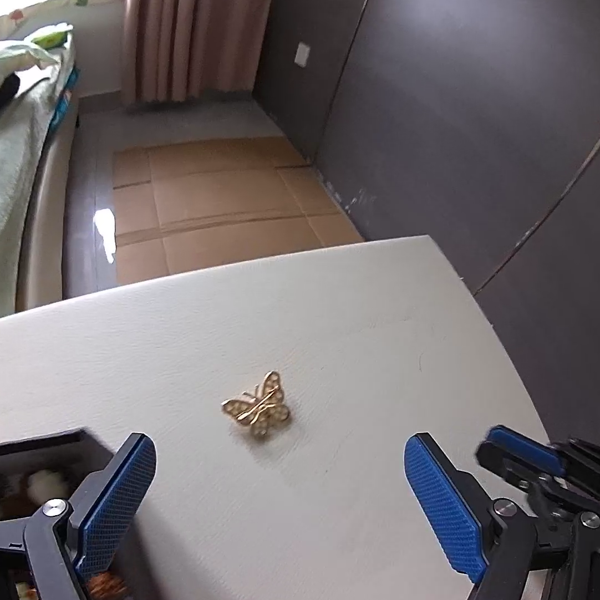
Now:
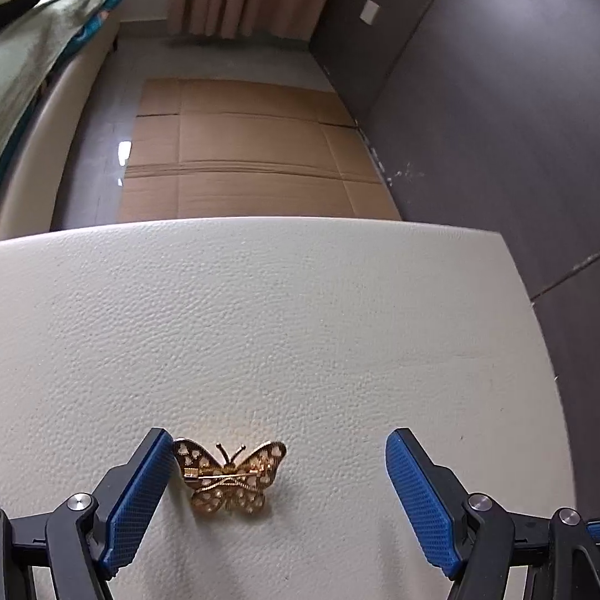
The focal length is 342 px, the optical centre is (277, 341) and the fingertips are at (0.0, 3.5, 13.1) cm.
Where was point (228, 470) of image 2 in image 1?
[257, 403]
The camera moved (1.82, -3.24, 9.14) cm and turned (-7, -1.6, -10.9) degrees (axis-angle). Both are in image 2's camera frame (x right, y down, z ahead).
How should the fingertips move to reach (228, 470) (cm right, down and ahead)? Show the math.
In image 1: (257, 403)
Lens distortion: small
Corrected for the turn = (257, 403) rotated by (7, 1.6, 10.9) degrees = (259, 357)
Parallax in y = 357 - 470 = -113 px
Pixels from centre = 357 - 341 = 16 px
Depth = (focal length * move down - pixels from centre * move ahead) / parallax = (342 * (-3.24) - 16 * 9.14) / (-113) = (-1108.08 - 146.24) / (-113) = -1254.32 / (-113) = 11.1 cm
Right of the camera: about -1.7 cm
Down from the camera: about 4.5 cm
Offset = (right, down, depth) - fingertips = (-1.7, 4.5, 11.1) - (0.0, 3.5, 13.1) = (-1.7, 1.0, -2.0) cm
Is that point where the fingertips would close? yes
